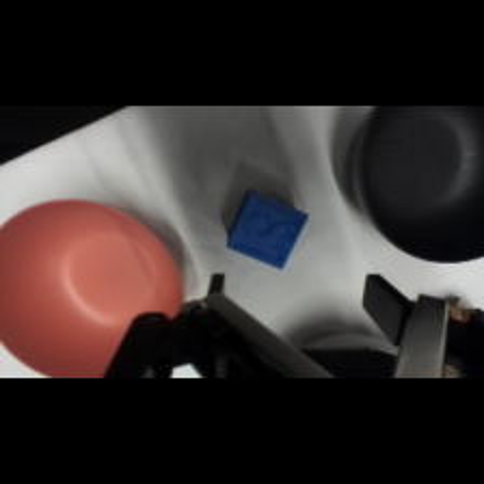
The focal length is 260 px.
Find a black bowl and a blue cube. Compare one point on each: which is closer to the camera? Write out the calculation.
Black bowl: at (422, 178), depth ≈ 26.6 cm
Blue cube: at (266, 230), depth ≈ 22.7 cm
Comparison: 22.7 < 26.6
Answer: blue cube
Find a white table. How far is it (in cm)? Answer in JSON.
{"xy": [314, 292], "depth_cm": 29.0}
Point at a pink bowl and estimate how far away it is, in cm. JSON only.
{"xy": [87, 281], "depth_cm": 27.7}
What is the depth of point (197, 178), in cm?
26.1
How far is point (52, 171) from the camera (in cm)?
25.6
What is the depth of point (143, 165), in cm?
25.7
